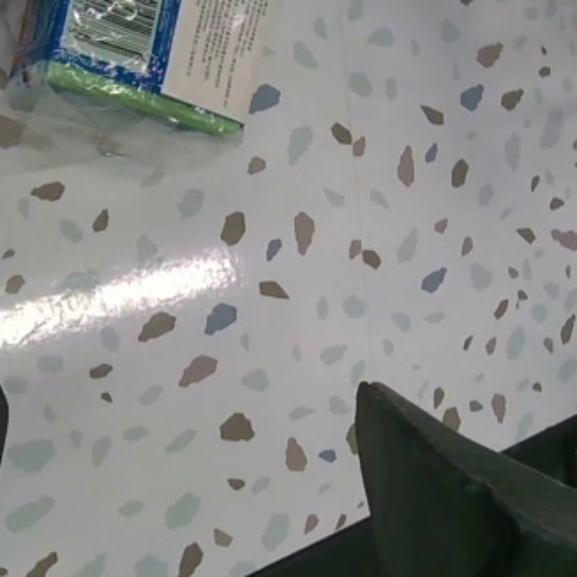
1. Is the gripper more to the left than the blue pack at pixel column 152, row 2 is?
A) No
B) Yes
A)
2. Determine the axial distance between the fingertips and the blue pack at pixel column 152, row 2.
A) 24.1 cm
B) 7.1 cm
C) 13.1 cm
C)
